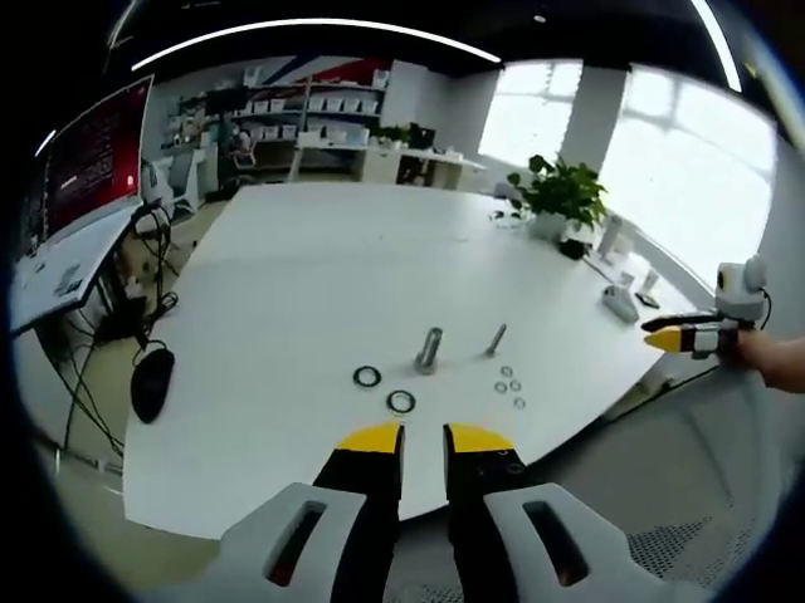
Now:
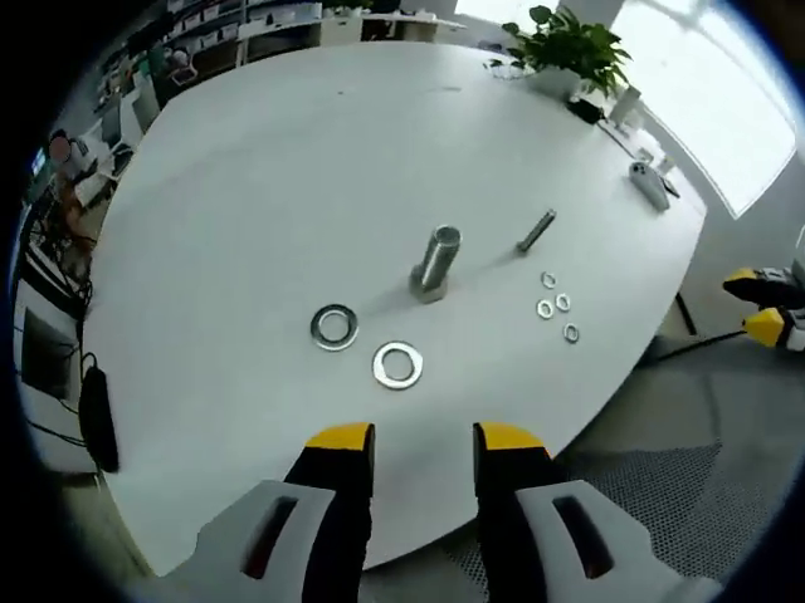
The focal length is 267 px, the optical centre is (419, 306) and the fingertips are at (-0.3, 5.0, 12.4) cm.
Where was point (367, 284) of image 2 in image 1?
[390, 359]
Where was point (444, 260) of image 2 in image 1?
[435, 344]
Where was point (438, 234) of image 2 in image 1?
[432, 329]
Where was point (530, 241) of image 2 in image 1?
[494, 345]
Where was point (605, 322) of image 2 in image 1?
[551, 399]
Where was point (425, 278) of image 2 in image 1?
[424, 359]
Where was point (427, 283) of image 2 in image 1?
[424, 362]
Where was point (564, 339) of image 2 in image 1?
[513, 406]
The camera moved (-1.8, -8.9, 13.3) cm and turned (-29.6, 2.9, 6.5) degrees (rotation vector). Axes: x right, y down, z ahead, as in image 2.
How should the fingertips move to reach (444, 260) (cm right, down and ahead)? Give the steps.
Same point in image 1: (435, 344)
Lens distortion: small
Without the rotation = (435, 344) rotated by (29.6, -2.9, -6.5) degrees = (418, 200)
Disparity in y = 200 − 260 = -60 px
Pixels from centre = 200 − 306 = -106 px
Depth = (focal length × move down − pixels from centre × move ahead) / disparity = (267 × (-8.9) − (-106) × 13.3) / (-60) = (-2376.3 − (-1409.8)) / (-60) = -966.5 / (-60) = 16.1 cm
Right of the camera = (x − centre x) × depth / focal length = (444 − 419) × 16.1 / 267 = 1.5 cm
Down from the camera = (y − centre y) × depth / focal length = (260 − 306) × 16.1 / 267 = -2.8 cm
Offset = (right, down, depth) − fingertips = (1.5, -2.8, 16.1) − (-0.3, 5.0, 12.4) = (1.8, -7.8, 3.7) cm
Is that point where the fingertips would close? no
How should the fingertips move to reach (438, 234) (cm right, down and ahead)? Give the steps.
Same point in image 1: (432, 329)
Lens distortion: too large to triangulate
Estimated depth ≈ 15.8 cm
Right of the camera = (x − centre x) × depth / focal length = (438 − 419) × 15.8 / 267 = 1.1 cm
Down from the camera = (y − centre y) × depth / focal length = (234 − 306) × 15.8 / 267 = -4.3 cm
Offset = (right, down, depth) − fingertips = (1.1, -4.3, 15.8) − (-0.3, 5.0, 12.4) = (1.4, -9.3, 3.4) cm
Is that point where the fingertips would close? no
